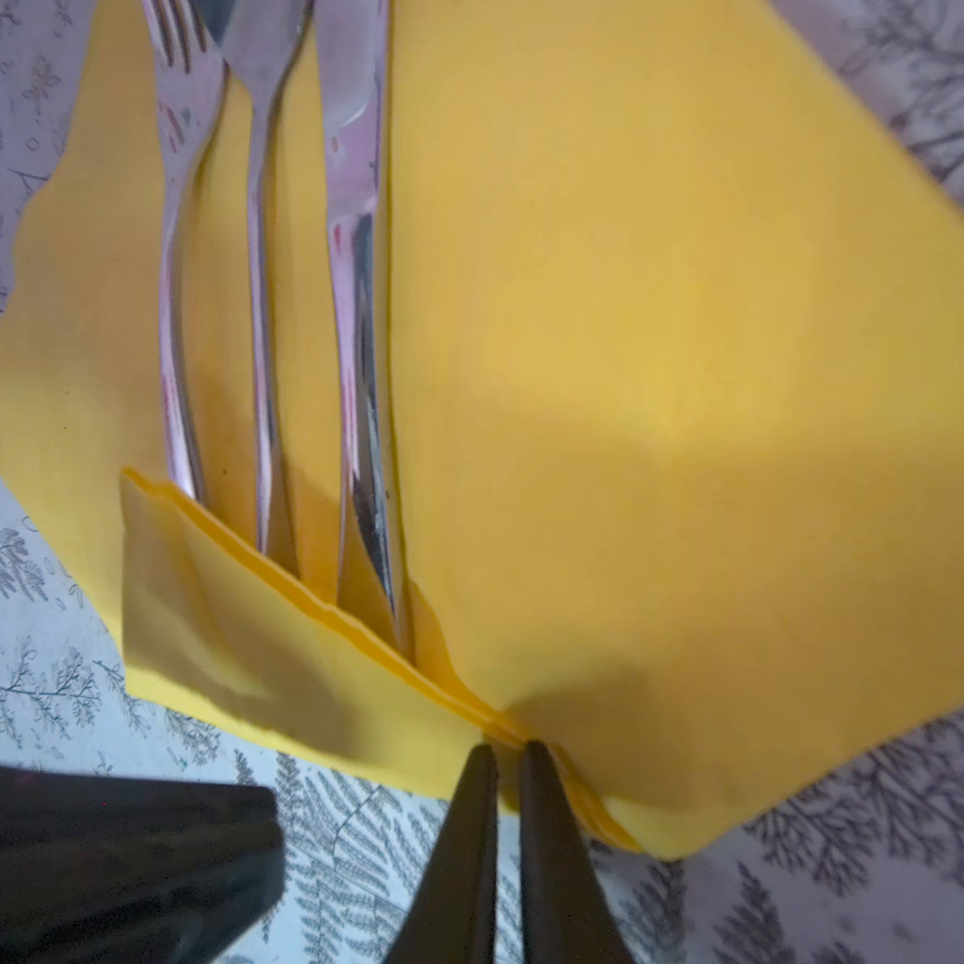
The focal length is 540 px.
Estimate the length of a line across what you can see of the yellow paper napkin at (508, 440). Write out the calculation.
True size ≈ 15.5 cm
Opposite edges: (225, 727), (851, 96)
Apparent size = √((851 − 225)² + (727 − 96)²) = 889 px
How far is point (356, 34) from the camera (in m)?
0.094
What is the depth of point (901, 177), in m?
0.063
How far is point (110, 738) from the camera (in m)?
0.169
